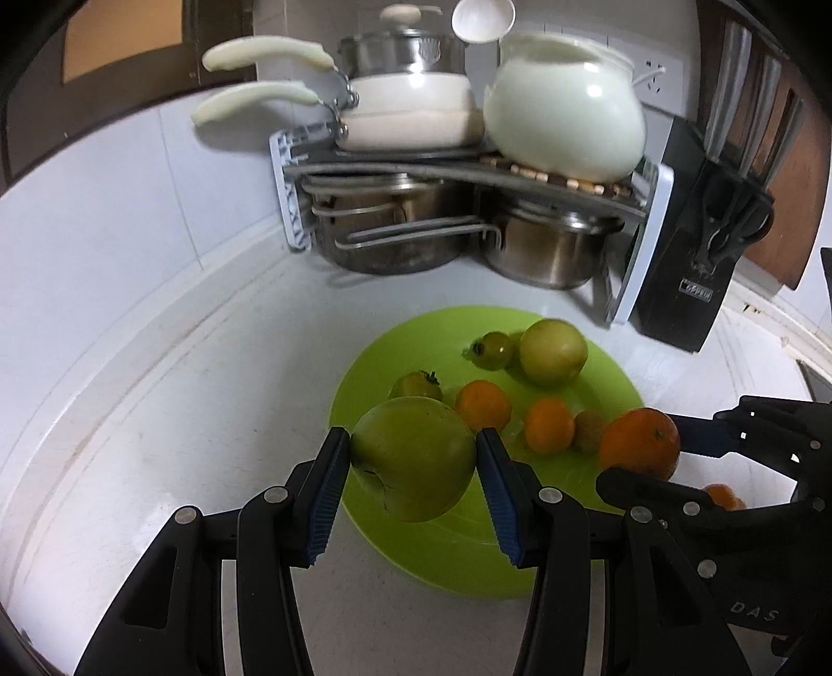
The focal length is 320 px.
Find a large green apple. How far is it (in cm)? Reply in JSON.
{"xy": [414, 468], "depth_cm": 9.9}
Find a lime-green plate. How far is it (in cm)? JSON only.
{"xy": [432, 567], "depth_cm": 13.1}
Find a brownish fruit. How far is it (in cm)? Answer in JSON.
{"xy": [590, 429], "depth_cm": 17.4}
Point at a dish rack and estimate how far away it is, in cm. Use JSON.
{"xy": [291, 198], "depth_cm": 33.8}
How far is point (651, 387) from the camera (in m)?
0.226
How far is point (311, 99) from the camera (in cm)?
23.6
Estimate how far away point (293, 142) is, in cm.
29.8
